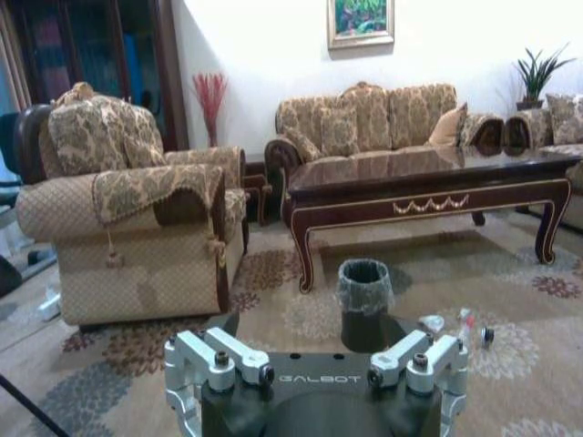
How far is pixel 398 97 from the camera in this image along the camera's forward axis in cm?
328.3

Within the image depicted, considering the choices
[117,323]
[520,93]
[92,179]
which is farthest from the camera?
[520,93]

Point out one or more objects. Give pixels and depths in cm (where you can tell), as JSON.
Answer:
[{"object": "clear bottle", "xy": [469, 326]}, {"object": "white paper", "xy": [430, 322], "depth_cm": 139.5}, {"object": "small trash bin", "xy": [365, 289], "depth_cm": 123.6}]

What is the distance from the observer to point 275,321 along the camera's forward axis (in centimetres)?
158.1

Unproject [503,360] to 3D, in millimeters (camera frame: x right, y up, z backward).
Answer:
(845, -437, -1189)

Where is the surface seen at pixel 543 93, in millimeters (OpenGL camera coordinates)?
(3001, 1130, -3557)

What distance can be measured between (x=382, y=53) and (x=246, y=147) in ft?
5.929

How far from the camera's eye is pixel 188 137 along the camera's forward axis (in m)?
3.575

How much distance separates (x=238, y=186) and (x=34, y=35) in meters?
2.802

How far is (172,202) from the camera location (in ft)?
4.500

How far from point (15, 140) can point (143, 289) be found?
821 millimetres

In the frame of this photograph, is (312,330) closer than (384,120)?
Yes

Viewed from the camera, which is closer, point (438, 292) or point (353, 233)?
point (438, 292)

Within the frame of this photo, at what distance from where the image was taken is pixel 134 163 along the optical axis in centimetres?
176.5

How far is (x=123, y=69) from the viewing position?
308.4cm

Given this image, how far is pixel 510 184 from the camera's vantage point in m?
1.700

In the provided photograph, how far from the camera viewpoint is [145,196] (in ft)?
4.475

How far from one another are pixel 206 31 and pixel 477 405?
3584 mm
